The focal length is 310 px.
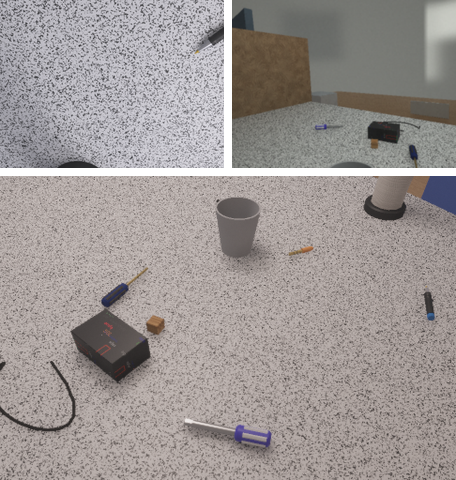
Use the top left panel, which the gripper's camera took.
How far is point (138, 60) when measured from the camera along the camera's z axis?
1.293 ft

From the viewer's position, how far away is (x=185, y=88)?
40.6 centimetres

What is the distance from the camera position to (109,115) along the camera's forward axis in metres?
0.439

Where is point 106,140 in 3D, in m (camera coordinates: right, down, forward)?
(-0.007, 0.081, 0.460)

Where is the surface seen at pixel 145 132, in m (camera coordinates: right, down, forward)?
(0.048, 0.069, 0.447)

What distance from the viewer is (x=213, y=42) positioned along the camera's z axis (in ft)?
1.181

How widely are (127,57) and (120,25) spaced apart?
0.043 meters

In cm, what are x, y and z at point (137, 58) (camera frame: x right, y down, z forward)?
(3.3, -3.2, 39.3)

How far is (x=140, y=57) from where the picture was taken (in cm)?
39.2

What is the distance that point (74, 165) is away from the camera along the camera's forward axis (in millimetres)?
475

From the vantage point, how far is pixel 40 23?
38.4 centimetres

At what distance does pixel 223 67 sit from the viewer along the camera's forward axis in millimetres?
387

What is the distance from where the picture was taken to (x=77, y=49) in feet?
1.299
